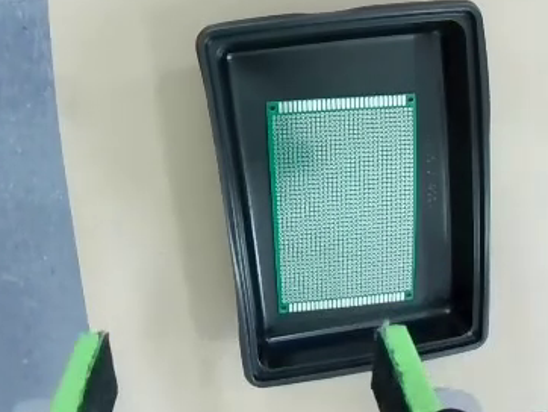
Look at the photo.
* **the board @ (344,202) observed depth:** 292mm
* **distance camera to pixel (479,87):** 253mm
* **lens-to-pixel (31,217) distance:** 1154mm
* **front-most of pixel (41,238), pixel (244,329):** Pixel (244,329)
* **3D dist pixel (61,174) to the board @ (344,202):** 978mm
